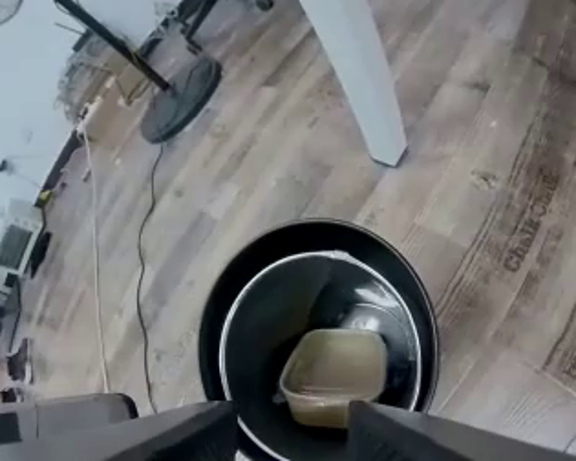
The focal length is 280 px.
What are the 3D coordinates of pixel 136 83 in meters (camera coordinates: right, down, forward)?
(-0.974, -0.986, 1.615)

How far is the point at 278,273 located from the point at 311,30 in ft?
3.199

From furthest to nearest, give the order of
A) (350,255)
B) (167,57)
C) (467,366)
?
(167,57)
(467,366)
(350,255)

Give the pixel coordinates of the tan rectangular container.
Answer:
(344,370)

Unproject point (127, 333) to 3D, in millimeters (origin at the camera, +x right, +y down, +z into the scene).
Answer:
(-496, 306, 741)

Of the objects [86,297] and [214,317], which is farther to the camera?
[86,297]

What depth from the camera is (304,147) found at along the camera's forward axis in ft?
2.212

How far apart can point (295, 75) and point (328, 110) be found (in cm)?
22.6

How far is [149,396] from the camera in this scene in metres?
0.612

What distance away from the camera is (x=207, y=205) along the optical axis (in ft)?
2.493

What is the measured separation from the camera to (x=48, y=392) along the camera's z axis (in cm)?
92.5

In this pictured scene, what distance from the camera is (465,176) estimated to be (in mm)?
469

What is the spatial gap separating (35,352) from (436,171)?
195.2cm

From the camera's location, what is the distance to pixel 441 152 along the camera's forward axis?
50.9 cm

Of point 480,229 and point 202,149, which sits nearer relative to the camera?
point 480,229

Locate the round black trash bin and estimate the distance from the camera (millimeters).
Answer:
[320,242], 262 millimeters

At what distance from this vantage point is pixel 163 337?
660mm

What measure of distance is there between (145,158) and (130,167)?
0.360ft

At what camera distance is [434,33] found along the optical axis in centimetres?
64.5
